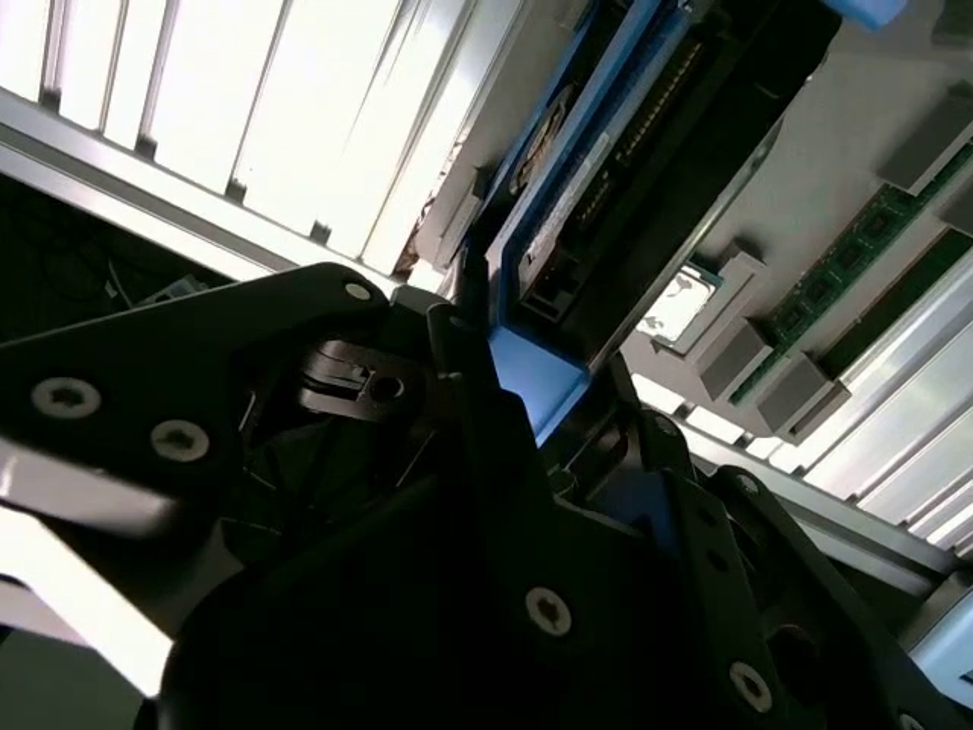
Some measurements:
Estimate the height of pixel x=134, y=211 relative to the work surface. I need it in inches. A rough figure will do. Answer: ~0 inches.
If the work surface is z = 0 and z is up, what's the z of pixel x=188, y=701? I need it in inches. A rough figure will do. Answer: ~9 inches.
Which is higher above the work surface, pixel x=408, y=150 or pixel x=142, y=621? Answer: Pixel x=142, y=621.
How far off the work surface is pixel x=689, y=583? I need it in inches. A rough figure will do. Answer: ~8 inches.
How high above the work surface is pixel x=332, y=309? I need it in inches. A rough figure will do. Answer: ~7 inches.
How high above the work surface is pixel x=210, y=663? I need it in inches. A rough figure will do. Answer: ~9 inches.
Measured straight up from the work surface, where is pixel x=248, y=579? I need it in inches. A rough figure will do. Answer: ~9 inches.
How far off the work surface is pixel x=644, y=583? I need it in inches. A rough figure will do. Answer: ~8 inches.
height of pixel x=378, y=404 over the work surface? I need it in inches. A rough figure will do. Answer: ~7 inches.
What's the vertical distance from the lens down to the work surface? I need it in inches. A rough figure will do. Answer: ~10 inches.
